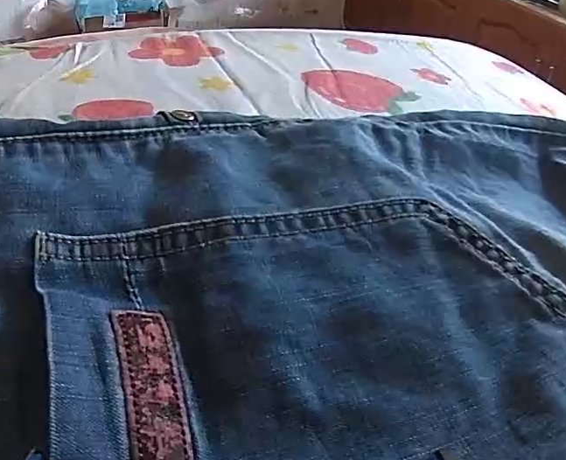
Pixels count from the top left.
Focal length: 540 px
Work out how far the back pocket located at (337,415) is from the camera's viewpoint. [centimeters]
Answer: 11.9 centimeters
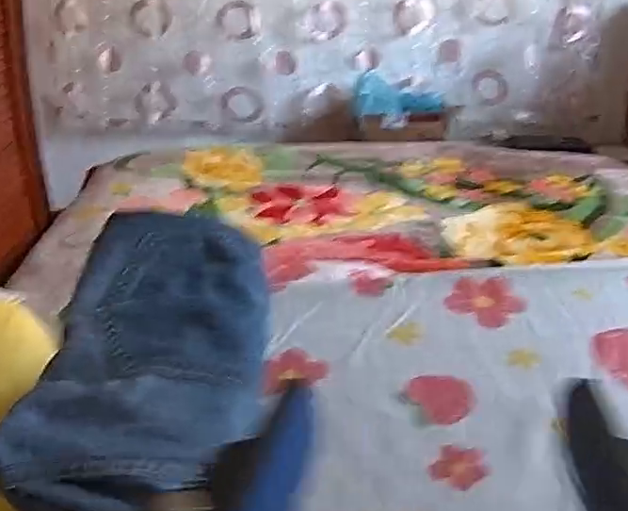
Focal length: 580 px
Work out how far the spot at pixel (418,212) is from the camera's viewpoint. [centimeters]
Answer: 118.8 centimeters
